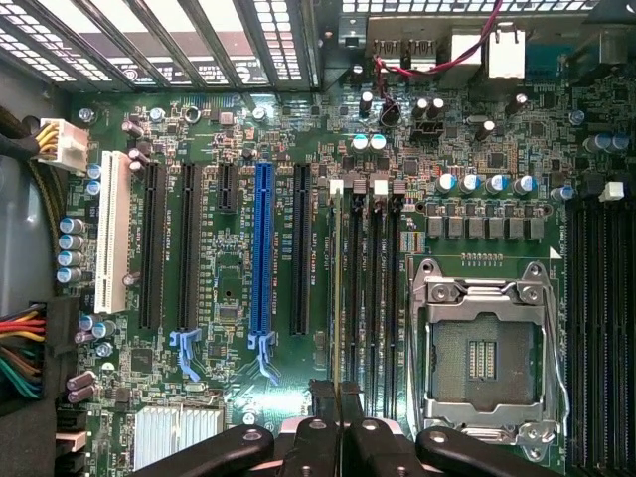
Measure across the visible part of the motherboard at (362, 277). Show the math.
Physical size ≈ 27.3 cm
Edge pixels: (60, 280), (566, 275)
Apparent size = √((566 − 60)² + (280 − 275)²) = 506 px
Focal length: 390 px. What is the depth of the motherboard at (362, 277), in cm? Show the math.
Depth = focal length × physical size ÷ apparent size = 390 × 27.3 ÷ 506 = 21.0 cm
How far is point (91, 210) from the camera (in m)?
0.217
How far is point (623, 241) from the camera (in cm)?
20.4
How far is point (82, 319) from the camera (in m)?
0.211
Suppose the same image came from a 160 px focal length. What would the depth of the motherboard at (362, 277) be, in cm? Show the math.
Depth = focal length × physical size ÷ apparent size = 160 × 27.3 ÷ 506 = 8.6 cm
